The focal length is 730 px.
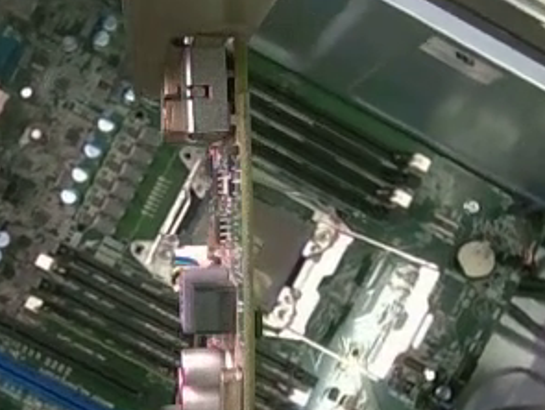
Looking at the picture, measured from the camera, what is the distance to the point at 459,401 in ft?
1.323

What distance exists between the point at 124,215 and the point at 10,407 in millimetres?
119

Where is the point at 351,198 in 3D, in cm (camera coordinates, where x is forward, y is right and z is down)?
(39.5, 4.0, -0.3)

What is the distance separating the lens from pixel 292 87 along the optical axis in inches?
15.58

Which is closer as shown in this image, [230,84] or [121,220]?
[230,84]

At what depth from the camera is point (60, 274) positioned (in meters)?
0.364

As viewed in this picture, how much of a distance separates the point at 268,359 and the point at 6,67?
0.670 feet

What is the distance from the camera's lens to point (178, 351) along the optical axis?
37.6 centimetres

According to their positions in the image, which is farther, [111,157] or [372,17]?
[111,157]

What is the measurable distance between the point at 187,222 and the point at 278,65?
0.095 m

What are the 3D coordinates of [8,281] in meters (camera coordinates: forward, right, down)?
(0.366, -0.138, 0.039)

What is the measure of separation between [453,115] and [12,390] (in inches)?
10.05

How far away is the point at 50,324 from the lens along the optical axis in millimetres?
367

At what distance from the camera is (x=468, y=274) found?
40.1 centimetres

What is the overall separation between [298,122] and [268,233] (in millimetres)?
60

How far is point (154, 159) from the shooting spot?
38.1 cm

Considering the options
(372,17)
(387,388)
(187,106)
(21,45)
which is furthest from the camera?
(387,388)

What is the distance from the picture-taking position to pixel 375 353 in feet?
1.179

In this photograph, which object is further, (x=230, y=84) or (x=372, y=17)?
(x=372, y=17)

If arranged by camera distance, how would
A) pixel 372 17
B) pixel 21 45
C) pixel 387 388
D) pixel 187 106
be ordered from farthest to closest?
1. pixel 387 388
2. pixel 21 45
3. pixel 372 17
4. pixel 187 106

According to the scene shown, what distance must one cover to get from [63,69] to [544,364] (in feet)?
1.012

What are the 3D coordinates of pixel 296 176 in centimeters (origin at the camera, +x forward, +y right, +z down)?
(39.3, 1.2, -1.4)

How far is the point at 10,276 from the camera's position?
36.6 centimetres
